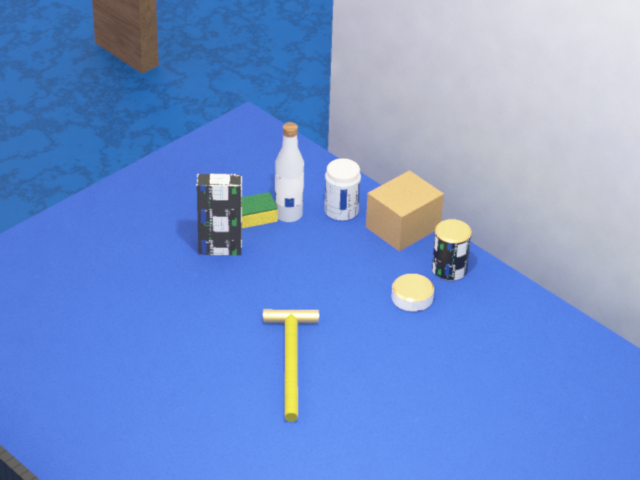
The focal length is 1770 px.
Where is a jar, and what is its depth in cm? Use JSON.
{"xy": [342, 189], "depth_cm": 374.5}
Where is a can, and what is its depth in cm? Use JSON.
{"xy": [412, 292], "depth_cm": 358.1}
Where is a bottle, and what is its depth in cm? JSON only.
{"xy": [289, 177], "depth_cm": 372.2}
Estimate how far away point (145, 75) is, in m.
5.654
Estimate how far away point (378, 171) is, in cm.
437.4
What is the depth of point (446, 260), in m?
3.628
